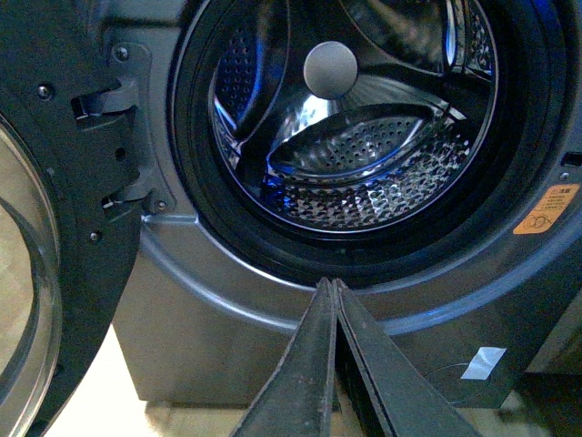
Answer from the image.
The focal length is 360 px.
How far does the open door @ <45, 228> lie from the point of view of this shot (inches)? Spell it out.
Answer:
Ten inches.
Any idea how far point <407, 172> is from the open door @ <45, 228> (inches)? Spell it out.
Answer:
Twenty-six inches.
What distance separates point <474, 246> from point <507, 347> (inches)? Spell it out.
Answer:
Eight inches.
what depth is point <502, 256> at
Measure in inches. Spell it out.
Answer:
Seventeen inches.
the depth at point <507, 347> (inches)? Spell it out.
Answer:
Twenty inches.
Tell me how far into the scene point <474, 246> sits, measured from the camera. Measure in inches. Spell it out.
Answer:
Seventeen inches.
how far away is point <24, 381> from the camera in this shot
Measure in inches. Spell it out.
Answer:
Eleven inches.
